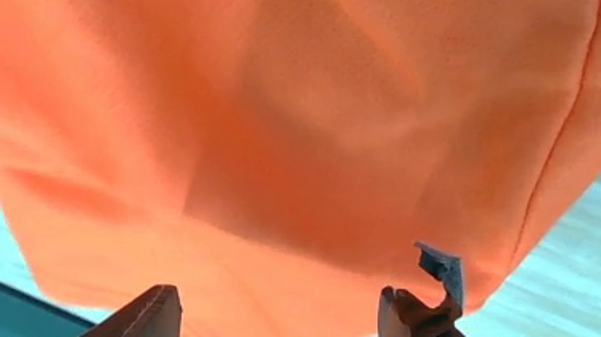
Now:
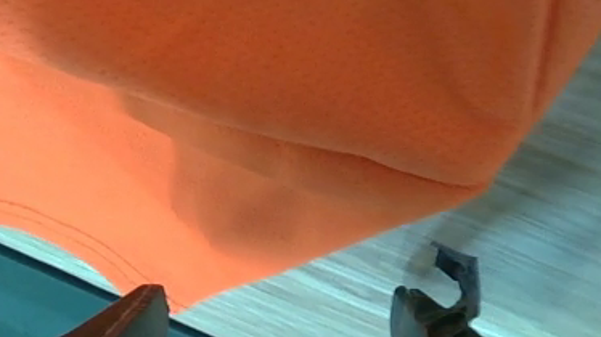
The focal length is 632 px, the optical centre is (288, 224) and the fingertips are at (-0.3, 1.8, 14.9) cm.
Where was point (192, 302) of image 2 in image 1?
out of view
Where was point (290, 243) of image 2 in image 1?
[337, 325]
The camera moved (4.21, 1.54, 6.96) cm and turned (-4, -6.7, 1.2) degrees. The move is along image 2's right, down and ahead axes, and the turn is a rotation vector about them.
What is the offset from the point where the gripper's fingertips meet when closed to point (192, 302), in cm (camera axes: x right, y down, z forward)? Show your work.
Match in image 1: out of view, so can't triangulate
Estimated depth ≈ 19.0 cm
Right of the camera = (x - centre x) · depth / focal length = (192 - 288) · 19.0 / 632 = -2.9 cm
Down from the camera = (y - centre y) · depth / focal length = (302 - 224) · 19.0 / 632 = 2.3 cm
From the fingertips = (right, down, depth) - fingertips = (-2.9, 2.3, 19.0) - (-0.3, 1.8, 14.9) = (-2.6, 0.5, 4.1) cm
If I closed now, would that point be between the fingertips? no
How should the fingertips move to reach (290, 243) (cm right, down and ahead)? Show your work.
Match in image 1: (337, 325)
Lens distortion: small
Corrected for the turn = (337, 325) rotated by (4, 6.7, -1.2) degrees = (413, 280)
Disparity in x = 413 - 290 = 123 px
Pixels from centre = 413 - 288 = 125 px
Depth = (focal length · move right - pixels from centre · move ahead) / disparity = (632 · 4.21 - 125 · 6.96) / 123 = (2660.72 - 870) / 123 = 1790.72 / 123 = 14.6 cm
Right of the camera = (x - centre x) · depth / focal length = (290 - 288) · 14.6 / 632 = 0.0 cm
Down from the camera = (y - centre y) · depth / focal length = (243 - 224) · 14.6 / 632 = 0.4 cm
From the fingertips = (right, down, depth) - fingertips = (0.0, 0.4, 14.6) - (-0.3, 1.8, 14.9) = (0.3, -1.4, -0.3) cm
If I closed now, would that point be between the fingertips? maybe
